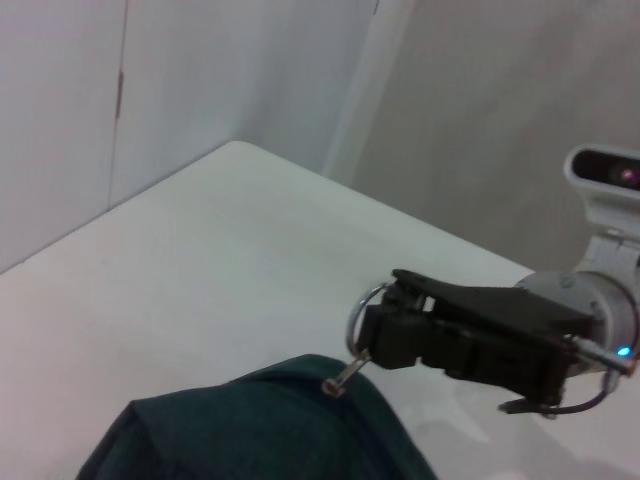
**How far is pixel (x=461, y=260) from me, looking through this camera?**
739 mm

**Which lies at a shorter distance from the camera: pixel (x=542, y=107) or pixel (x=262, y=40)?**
Pixel (x=262, y=40)

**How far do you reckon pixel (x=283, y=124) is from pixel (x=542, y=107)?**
712 mm

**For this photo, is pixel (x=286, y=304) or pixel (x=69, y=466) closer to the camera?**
Pixel (x=69, y=466)

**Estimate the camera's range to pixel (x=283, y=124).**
939 mm

